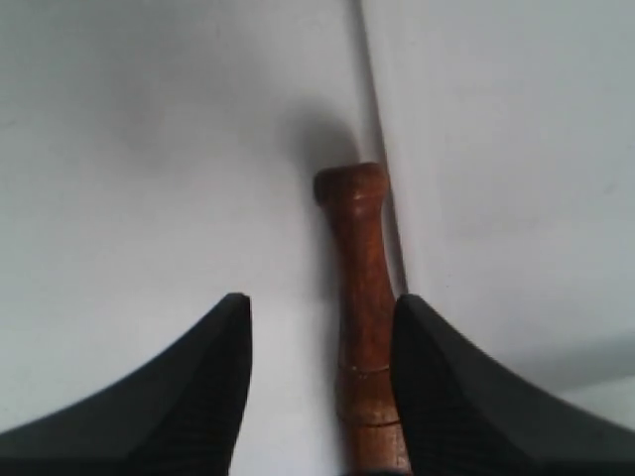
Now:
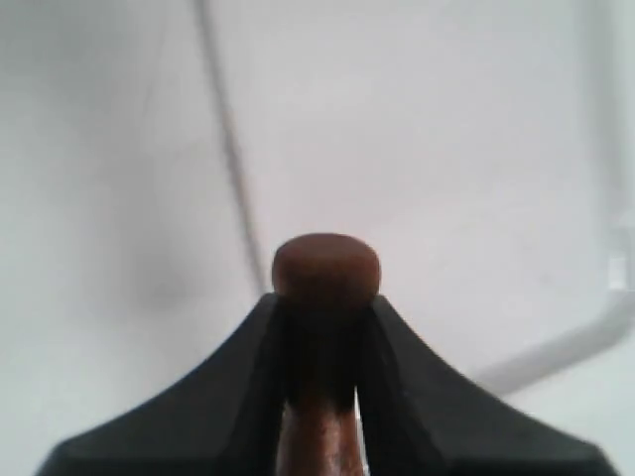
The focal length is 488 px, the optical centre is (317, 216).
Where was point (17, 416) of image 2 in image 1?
[101, 284]
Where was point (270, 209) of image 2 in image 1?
[408, 89]
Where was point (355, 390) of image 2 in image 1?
on the gripper
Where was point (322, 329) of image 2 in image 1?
on the gripper
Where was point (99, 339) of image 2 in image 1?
[195, 215]
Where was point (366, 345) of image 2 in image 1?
on the gripper
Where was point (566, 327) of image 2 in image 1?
out of view
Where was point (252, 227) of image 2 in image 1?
[383, 109]
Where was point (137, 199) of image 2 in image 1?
[251, 54]
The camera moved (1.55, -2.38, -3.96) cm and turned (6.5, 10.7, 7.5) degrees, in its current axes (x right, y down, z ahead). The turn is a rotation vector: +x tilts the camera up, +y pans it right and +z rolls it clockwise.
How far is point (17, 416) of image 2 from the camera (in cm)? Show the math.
Same point in image 1: (101, 284)
Lens distortion: small
With the camera's turn undone = (101, 284) rotated by (-6.5, -10.7, -7.5) degrees = (-11, 391)
Parallax in x = -11 - 17 = -28 px
Pixels from centre = -11 - 317 = -328 px
Depth = (focal length * move right - pixels from centre * move ahead) / parallax = (488 * 1.55 - (-328) * (-3.96)) / (-28) = (756.4 - 1298.88) / (-28) = -542.48 / (-28) = 19.4 cm
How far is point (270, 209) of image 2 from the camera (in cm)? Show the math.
Same point in image 1: (408, 89)
Lens distortion: small
With the camera's turn undone = (408, 89) rotated by (-6.5, -10.7, -7.5) degrees = (302, 144)
Parallax in y = 144 - 209 = -65 px
Pixels from centre = 144 - 216 = -72 px
Depth = (focal length * move down - pixels from centre * move ahead) / parallax = (488 * (-2.38) - (-72) * (-3.96)) / (-65) = (-1161.44 - 285.12) / (-65) = -1446.56 / (-65) = 22.3 cm
